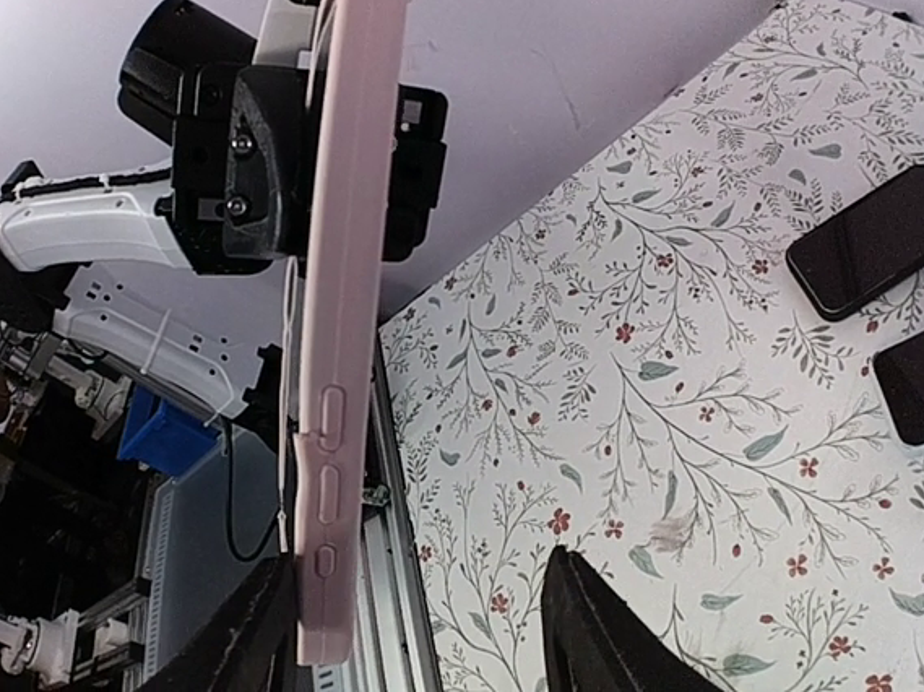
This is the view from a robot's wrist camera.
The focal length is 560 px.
Query: Which side of centre would the black phone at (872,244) appear on in a copy of this photo wrongly mirrored left-to-right twice, left or right?
Result: Right
Query: If x were measured leftward from the right edge, which of the black phone and the image centre would have the higher x, the centre or the object?
Result: The centre
